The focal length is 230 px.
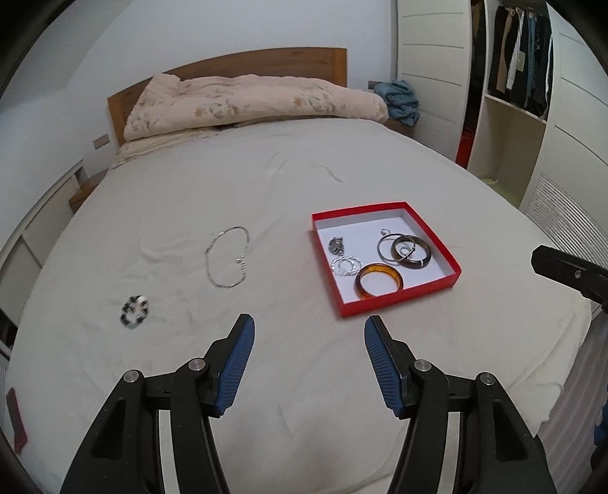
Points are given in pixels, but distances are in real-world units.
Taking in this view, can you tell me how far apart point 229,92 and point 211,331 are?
1387mm

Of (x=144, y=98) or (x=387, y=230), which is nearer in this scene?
(x=387, y=230)

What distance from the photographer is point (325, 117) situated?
4.067 ft

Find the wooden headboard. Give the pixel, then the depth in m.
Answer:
[266,60], 1.198 m

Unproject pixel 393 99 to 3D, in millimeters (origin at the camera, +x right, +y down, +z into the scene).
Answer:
(639, -1209, 1394)

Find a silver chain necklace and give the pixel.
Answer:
[228,262]

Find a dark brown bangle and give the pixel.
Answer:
[426,254]

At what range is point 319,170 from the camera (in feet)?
2.166

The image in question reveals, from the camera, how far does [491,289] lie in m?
0.330

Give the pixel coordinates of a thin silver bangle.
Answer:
(391, 246)

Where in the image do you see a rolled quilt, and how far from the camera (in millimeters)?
(250,102), 1059 millimeters

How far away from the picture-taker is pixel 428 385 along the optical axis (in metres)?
0.064

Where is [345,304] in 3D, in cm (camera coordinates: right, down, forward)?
(4.6, 5.9, 29.5)

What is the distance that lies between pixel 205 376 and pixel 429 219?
52.9 cm

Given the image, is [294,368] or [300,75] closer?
[294,368]

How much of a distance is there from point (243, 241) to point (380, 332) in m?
0.382

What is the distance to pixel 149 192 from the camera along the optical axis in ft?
2.160

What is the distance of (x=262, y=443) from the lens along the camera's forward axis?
19.9 centimetres

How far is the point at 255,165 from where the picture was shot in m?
0.714

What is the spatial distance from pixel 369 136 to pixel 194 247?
0.894 meters

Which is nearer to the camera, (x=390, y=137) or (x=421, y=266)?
(x=421, y=266)

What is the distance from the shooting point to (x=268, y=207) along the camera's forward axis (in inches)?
20.58

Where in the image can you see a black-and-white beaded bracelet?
[134, 306]
